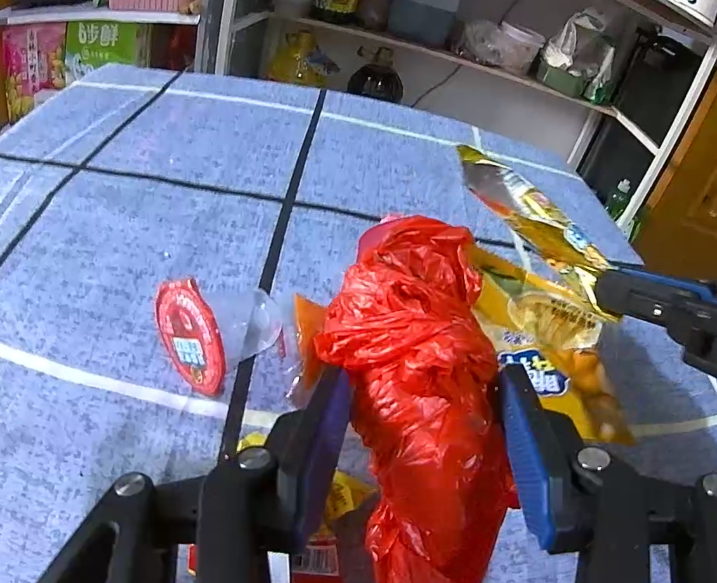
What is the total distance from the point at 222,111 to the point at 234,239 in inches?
7.16

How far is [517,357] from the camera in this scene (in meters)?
0.19

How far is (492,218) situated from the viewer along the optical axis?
12.59 inches

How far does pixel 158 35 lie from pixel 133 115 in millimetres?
697

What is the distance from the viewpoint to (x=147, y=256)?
0.22 m

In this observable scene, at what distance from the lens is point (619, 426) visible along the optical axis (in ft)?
0.55

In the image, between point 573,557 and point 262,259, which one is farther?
point 262,259

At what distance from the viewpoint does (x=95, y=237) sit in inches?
8.51

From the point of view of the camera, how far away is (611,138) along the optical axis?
1.04 metres

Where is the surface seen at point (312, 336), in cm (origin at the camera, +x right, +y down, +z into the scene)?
(-2.1, 2.0, 19.0)

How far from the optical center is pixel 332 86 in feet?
3.58

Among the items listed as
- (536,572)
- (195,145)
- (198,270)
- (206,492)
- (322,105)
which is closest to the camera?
(206,492)

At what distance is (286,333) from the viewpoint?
190mm

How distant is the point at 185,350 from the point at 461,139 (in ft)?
1.16

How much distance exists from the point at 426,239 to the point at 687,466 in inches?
8.10

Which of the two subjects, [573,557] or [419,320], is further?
[573,557]

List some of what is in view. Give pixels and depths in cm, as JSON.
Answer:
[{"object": "red plastic bag", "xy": [428, 385], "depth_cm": 10.8}]

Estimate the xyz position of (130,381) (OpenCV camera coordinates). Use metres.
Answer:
(-0.099, 0.040, 0.165)
